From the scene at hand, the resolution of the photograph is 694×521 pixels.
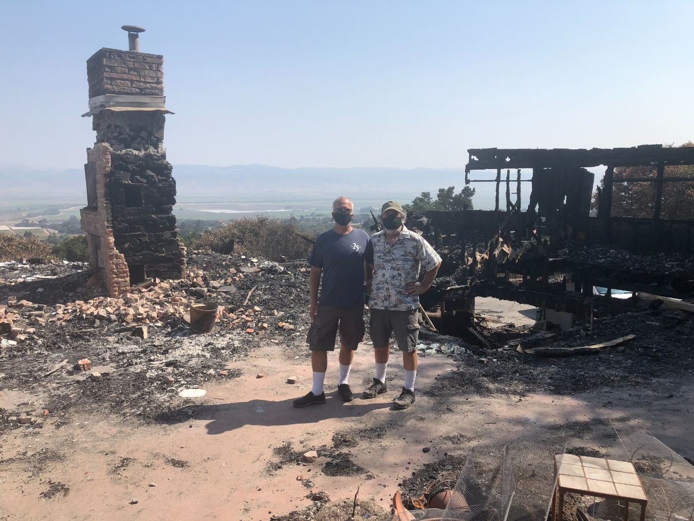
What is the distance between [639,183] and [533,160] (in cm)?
1391

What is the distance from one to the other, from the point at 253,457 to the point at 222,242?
19.8 meters

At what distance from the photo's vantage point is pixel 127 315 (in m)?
8.12

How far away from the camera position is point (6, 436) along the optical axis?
441 cm

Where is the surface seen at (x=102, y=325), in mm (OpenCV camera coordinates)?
(-3993, 1061, 7918)

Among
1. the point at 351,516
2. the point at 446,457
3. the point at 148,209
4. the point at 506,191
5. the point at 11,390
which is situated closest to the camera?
the point at 351,516

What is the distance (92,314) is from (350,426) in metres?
5.83

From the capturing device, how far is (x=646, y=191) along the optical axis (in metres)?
25.4

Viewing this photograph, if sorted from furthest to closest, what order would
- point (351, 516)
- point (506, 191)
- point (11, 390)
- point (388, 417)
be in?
1. point (506, 191)
2. point (11, 390)
3. point (388, 417)
4. point (351, 516)

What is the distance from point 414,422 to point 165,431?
90.0 inches

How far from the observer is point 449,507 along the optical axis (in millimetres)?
2604

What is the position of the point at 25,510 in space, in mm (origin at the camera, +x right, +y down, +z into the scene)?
(-2182, 1696, 3293)

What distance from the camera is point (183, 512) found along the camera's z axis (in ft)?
10.6

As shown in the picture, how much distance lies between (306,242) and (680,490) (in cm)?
2565

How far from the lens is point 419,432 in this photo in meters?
4.30

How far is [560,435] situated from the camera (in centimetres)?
395

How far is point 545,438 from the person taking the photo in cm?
326

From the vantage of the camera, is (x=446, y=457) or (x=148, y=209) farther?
(x=148, y=209)

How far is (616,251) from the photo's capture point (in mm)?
13156

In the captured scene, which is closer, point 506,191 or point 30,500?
point 30,500

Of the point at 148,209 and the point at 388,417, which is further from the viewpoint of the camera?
the point at 148,209

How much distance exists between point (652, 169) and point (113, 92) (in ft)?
89.4

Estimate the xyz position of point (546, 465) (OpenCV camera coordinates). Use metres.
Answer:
(1.14, 1.17, 2.76)
